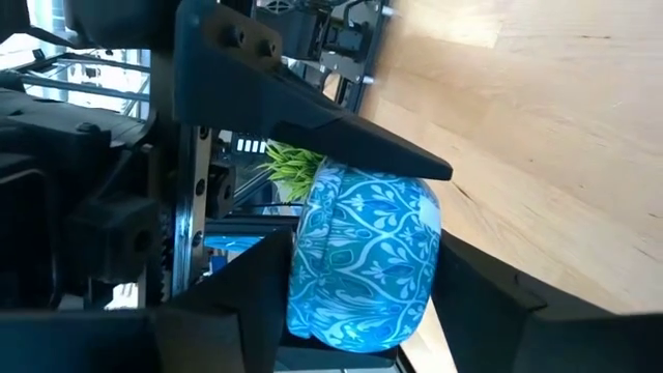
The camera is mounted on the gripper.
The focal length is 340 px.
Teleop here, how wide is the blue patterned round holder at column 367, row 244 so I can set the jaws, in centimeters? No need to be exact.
4 centimetres.
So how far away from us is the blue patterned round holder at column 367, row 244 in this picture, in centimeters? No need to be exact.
9 centimetres.
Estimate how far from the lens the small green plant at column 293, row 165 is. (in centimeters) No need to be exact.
51 centimetres.
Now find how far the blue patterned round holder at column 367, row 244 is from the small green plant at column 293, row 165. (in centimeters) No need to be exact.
43 centimetres.
